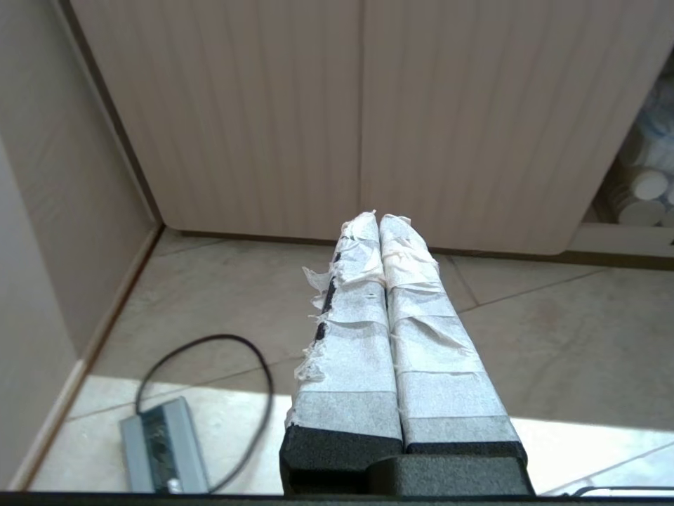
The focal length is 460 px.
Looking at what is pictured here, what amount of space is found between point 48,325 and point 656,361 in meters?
1.075

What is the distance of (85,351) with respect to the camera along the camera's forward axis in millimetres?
850

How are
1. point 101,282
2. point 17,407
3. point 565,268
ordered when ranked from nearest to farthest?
1. point 17,407
2. point 101,282
3. point 565,268

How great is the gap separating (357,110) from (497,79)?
0.721ft

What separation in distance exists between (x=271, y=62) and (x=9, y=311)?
53.9 centimetres

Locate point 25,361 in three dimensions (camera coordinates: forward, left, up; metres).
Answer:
(0.715, 0.487, -0.170)

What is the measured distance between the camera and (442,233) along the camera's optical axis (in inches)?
37.37

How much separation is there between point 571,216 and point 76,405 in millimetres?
974

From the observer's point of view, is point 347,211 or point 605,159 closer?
point 605,159

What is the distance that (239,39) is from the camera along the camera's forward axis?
688 mm

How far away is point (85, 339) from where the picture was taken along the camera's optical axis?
0.852m

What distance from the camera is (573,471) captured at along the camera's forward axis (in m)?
0.715

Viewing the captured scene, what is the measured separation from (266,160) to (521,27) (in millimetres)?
467

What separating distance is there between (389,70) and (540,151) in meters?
0.293

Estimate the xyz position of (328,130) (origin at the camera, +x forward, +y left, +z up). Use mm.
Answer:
(791, 15, 209)

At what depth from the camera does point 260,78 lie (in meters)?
0.732

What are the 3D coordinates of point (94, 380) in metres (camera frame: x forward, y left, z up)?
(0.843, 0.447, -0.235)

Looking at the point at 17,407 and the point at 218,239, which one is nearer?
the point at 17,407

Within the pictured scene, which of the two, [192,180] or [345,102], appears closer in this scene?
[345,102]

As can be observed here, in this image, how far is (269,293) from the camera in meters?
0.971

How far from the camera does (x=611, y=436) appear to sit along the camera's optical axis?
0.750 meters

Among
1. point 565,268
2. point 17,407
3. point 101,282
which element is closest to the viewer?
point 17,407

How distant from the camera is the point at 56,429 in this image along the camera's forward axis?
2.573 ft
